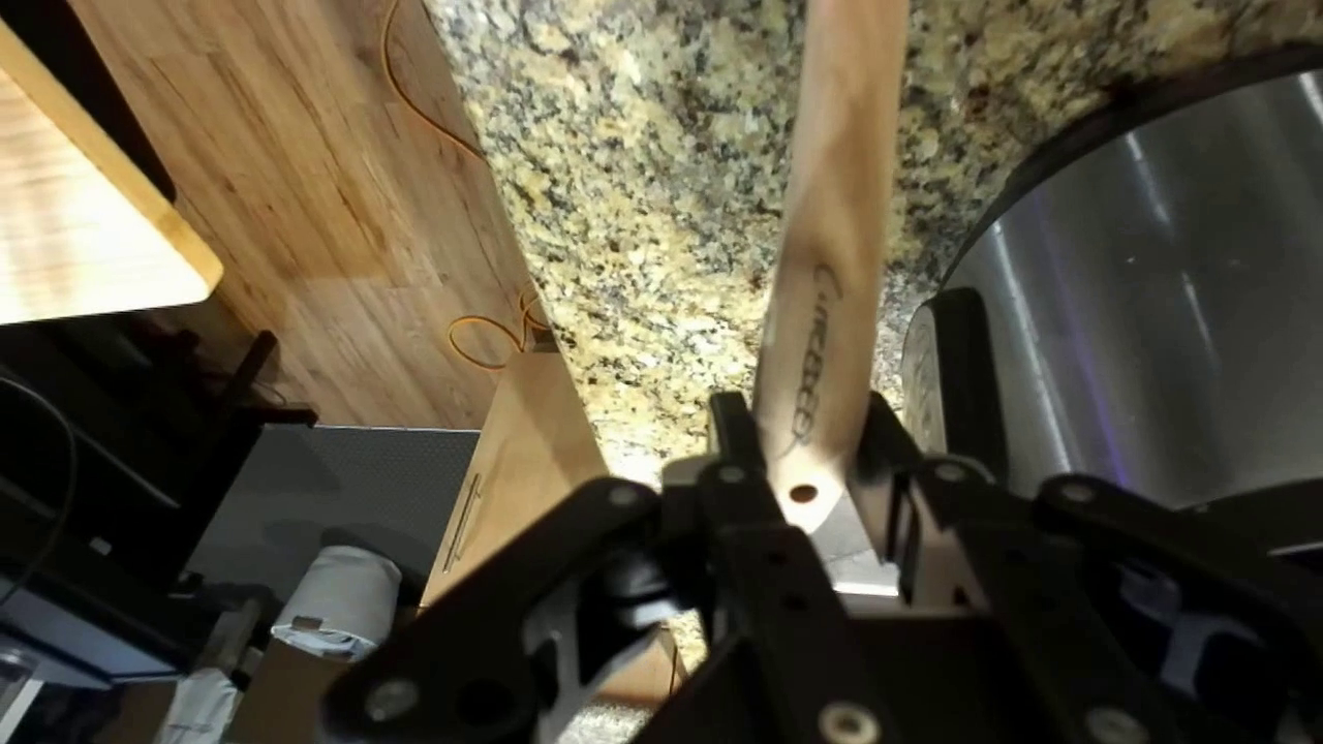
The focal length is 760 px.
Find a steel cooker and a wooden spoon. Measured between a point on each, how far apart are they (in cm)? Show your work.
Steel cooker: pixel (1146, 300), depth ≈ 21.4 cm
Wooden spoon: pixel (836, 207), depth ≈ 14.2 cm
Gap in the image plane ≈ 10.4 cm
Depth gap = 21.4 - 14.2 = 7.2 cm
Total distance = √(gap in the image plane² + depth gap²) = √(10.4² + 7.2²) = 12.6 cm
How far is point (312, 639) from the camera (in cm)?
303.9
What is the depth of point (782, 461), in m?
0.15
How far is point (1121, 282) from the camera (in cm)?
22.4
